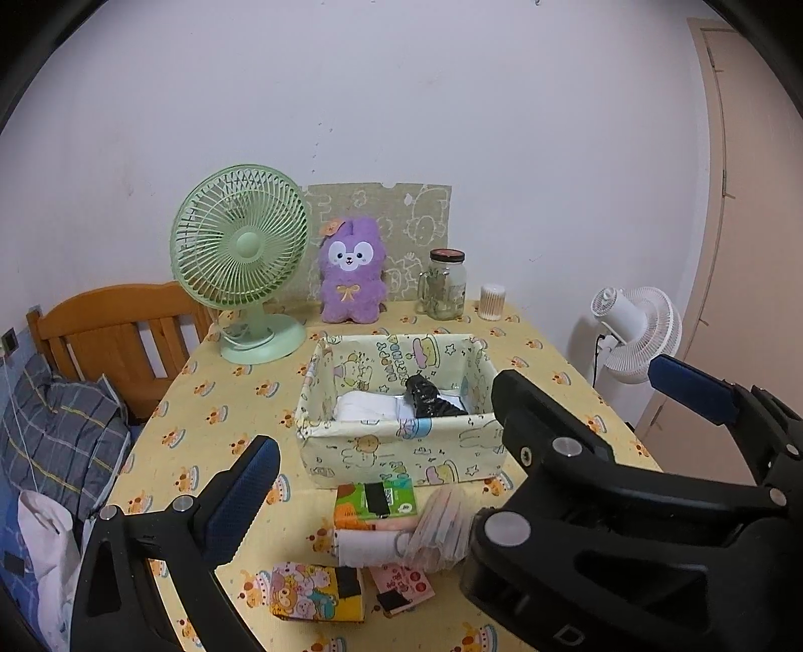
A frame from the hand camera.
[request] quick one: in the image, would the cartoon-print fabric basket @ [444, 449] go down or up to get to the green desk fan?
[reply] Up.
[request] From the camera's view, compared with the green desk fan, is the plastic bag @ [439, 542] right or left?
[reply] Right.
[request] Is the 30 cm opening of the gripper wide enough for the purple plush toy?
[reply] Yes.
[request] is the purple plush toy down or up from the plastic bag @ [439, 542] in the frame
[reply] Up.
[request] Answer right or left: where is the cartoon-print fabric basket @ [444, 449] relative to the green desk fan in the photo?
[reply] Right.
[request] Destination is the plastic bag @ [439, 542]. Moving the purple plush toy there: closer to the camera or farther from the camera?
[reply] Closer.
